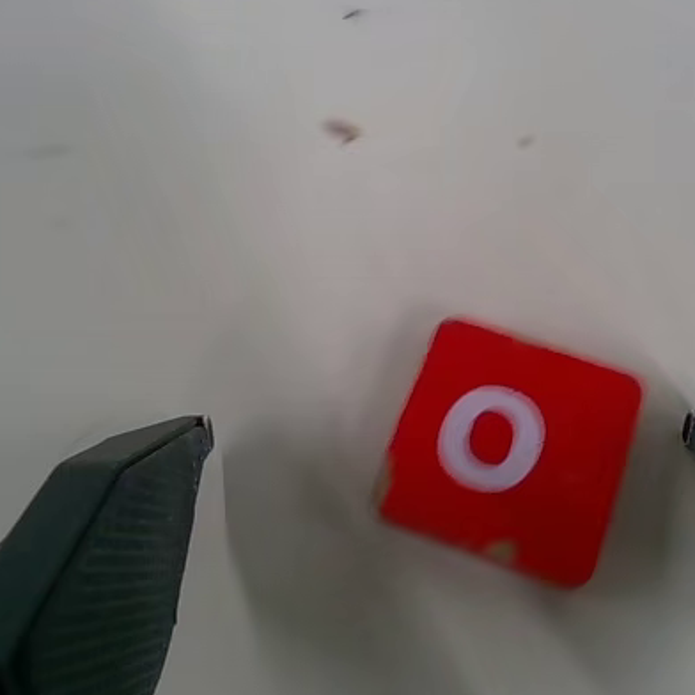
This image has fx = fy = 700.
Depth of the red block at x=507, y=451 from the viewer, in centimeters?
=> 9.7cm
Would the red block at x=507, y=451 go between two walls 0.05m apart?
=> yep
